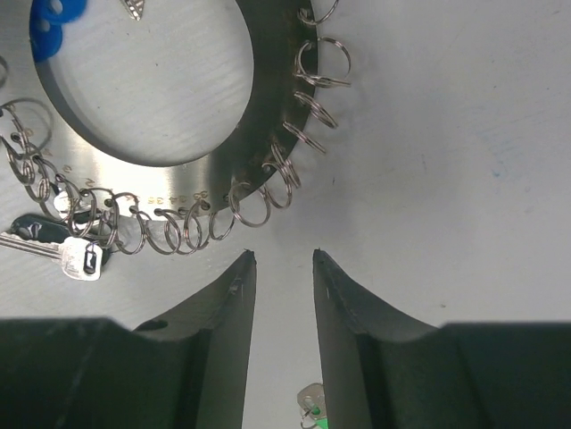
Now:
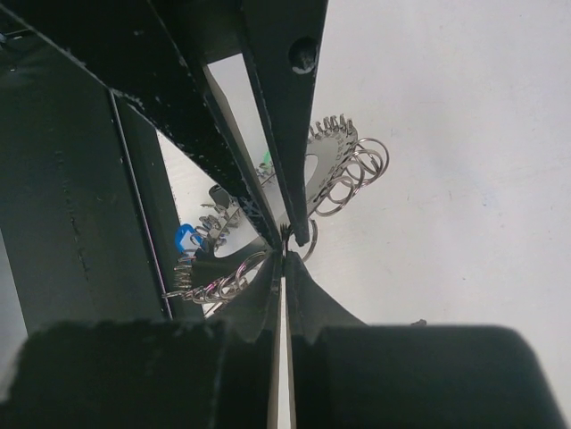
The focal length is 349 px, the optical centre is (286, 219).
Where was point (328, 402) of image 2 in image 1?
on the gripper
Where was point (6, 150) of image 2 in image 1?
out of view
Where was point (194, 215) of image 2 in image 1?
out of view
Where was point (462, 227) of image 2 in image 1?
[445, 224]
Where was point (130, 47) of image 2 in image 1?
moved
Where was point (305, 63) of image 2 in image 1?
moved
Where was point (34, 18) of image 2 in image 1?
moved
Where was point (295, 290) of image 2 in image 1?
on the gripper
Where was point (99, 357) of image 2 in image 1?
on the gripper
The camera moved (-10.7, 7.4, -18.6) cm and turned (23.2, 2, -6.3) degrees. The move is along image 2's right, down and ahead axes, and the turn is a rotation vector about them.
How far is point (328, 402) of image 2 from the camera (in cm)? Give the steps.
In image 1: it moves with the camera, so can't triangulate
Estimated depth ≈ 3.1 cm
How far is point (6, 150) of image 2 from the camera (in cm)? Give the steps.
In image 1: out of view, so can't triangulate
Estimated depth ≈ 33.0 cm
